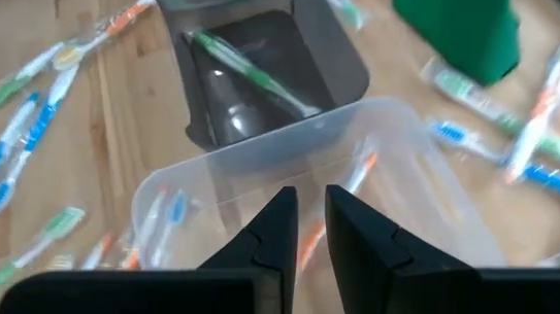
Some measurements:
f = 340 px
Prompt: how far forward along the tool axis is the blue-and-white toothbrush at x=3, y=192 relative to the finger tips
Roughly is fine. Tell me briefly.
Response: The blue-and-white toothbrush at x=3, y=192: 167 mm.

Prompt: Which side of the fingers is the blue-and-white toothbrush at x=3, y=192 on, and how far over? Roughly is fine. Tell me briefly.
Response: Roughly 265 mm to the left.

